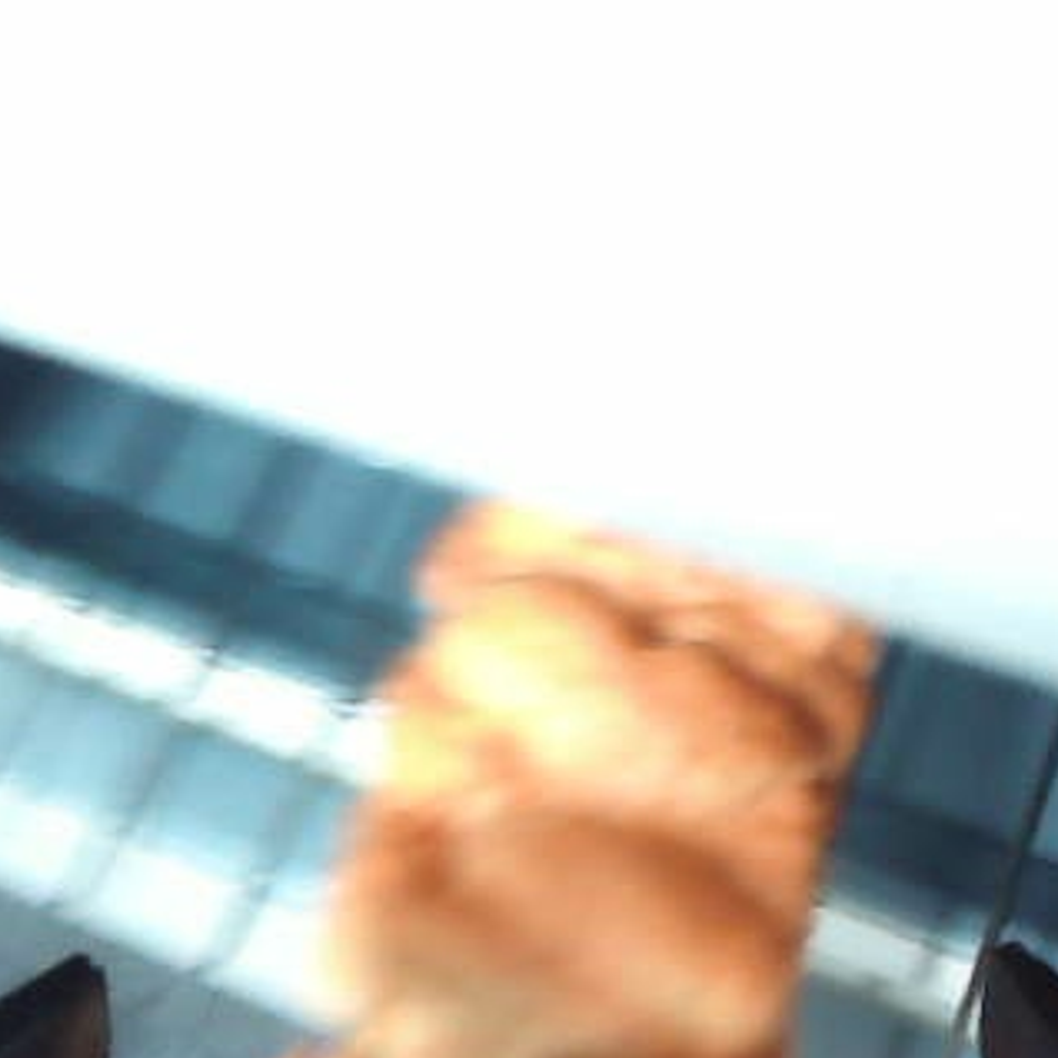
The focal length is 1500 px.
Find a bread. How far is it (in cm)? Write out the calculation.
Pixel: (583, 949)
Opposite edges: (328, 909), (791, 1057)
Span in pixels = sqrt((791 - 328)^2 + (1057 - 909)^2) = 486 px
Real span ≈ 5.0 cm
Distance = focal length * real span / span in pixels = 1500 * 5.0 / 486 = 15.4 cm
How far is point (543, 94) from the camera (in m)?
0.101
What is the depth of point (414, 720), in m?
0.166
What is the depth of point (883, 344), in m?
0.105
